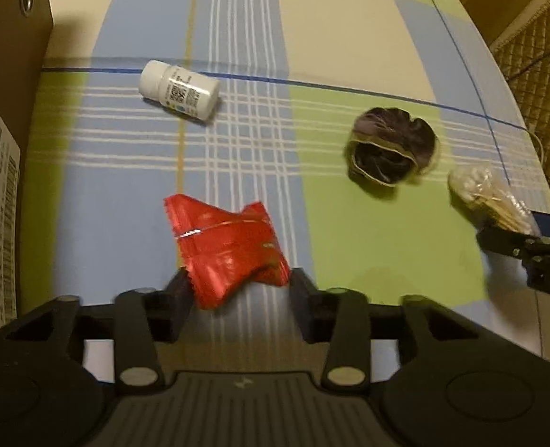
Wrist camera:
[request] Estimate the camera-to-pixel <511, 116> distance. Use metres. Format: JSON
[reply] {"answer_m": 0.343}
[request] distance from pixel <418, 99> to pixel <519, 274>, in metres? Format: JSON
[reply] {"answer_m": 0.184}
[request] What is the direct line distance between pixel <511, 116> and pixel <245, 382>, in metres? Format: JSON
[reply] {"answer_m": 0.432}
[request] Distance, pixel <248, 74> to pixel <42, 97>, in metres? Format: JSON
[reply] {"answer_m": 0.141}
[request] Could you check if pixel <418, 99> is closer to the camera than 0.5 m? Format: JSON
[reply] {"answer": true}
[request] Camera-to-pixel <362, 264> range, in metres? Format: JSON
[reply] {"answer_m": 0.213}
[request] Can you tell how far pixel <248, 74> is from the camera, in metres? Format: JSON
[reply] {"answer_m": 0.231}
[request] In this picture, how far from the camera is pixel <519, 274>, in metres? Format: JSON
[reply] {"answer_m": 0.262}
